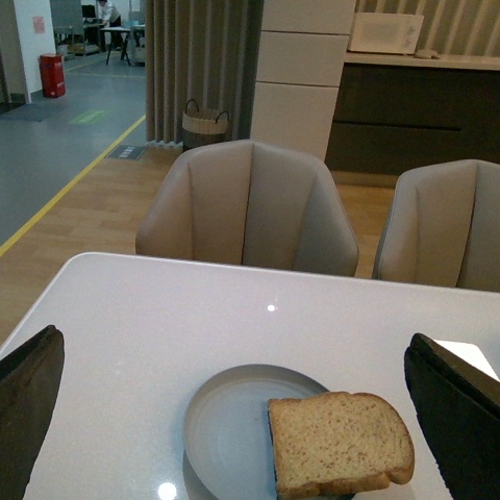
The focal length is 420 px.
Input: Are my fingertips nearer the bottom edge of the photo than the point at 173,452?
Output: no
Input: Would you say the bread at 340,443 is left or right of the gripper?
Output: right
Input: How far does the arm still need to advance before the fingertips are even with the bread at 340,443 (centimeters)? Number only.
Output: 19
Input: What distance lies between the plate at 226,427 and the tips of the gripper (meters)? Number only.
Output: 0.42
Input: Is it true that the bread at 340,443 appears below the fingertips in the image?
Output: yes
